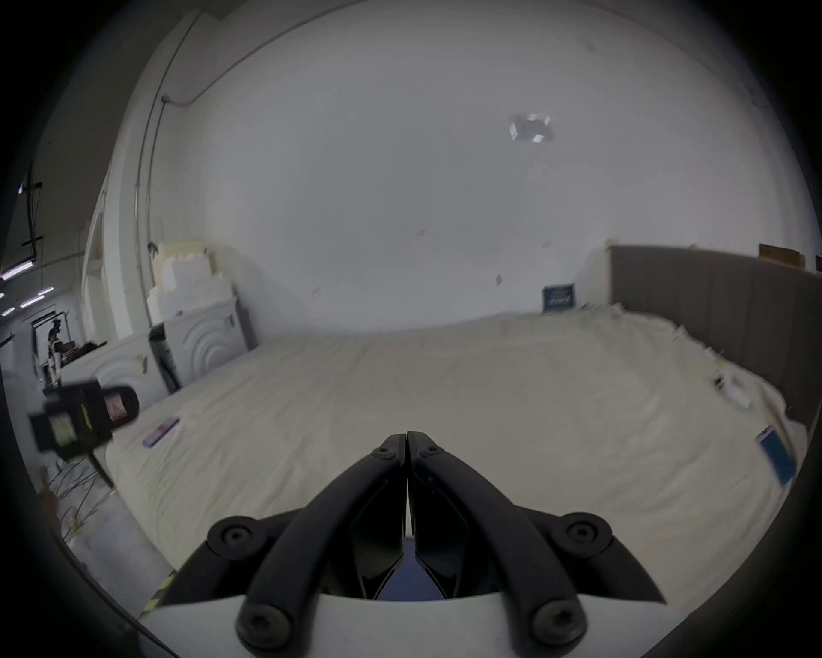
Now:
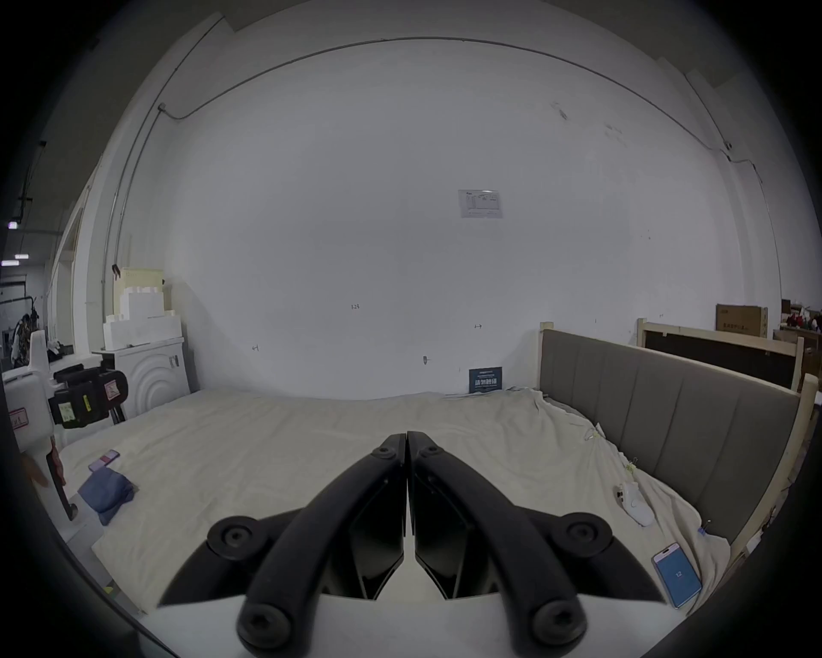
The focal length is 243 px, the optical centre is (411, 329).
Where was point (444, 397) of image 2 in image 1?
[521, 316]
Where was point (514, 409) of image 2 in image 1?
[595, 321]
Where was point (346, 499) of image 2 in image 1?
on the gripper
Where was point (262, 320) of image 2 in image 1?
[321, 261]
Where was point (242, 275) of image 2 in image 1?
[292, 221]
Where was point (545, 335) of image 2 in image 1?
[612, 251]
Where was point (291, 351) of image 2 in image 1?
[356, 288]
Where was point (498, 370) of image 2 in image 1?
[571, 288]
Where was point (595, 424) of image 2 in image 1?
[679, 325]
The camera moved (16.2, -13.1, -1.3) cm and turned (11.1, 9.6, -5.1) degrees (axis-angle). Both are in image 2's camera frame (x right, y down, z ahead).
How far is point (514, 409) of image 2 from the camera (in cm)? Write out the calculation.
Same point in image 1: (595, 321)
Lens distortion: too large to triangulate
Depth by eye ~ 86.9 cm
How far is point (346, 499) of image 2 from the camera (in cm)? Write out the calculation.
Same point in image 1: it moves with the camera, so can't triangulate
Depth by eye ~ 5.8 cm
